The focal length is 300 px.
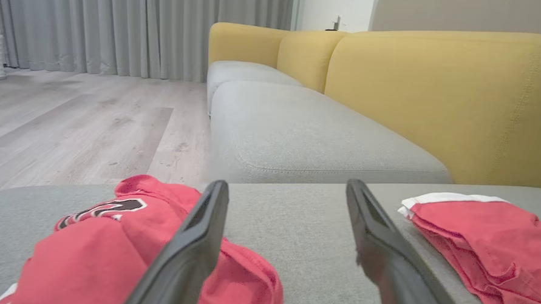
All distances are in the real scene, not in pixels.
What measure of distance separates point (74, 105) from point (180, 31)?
167.4 centimetres

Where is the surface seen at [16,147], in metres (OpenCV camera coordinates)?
(-1.150, -0.022, 1.368)

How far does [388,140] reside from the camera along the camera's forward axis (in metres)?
0.802

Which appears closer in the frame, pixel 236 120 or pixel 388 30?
pixel 236 120

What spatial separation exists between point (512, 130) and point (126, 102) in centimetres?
236.8

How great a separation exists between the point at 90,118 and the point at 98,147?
1.774 feet

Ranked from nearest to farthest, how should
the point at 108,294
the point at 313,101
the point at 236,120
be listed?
the point at 108,294, the point at 236,120, the point at 313,101

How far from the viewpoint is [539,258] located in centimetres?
24.3

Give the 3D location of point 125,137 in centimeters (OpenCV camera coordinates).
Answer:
(-76.7, -7.6, 162.2)

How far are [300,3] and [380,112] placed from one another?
2551mm

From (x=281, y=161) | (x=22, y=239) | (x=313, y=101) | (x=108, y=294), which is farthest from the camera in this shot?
(x=313, y=101)

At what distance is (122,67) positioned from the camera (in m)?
3.388

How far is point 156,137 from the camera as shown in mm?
1667

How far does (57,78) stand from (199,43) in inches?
56.58

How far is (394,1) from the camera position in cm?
160.8

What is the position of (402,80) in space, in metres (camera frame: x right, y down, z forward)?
(0.457, -0.248, 1.013)

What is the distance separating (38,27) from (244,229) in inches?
152.08

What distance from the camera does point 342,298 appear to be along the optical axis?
23.5 centimetres

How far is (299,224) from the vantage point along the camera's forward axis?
1.091ft

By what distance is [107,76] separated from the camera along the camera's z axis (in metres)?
3.233

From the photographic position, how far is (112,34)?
3.273 m

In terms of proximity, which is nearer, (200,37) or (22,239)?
(22,239)

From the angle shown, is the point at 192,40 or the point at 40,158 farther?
the point at 192,40
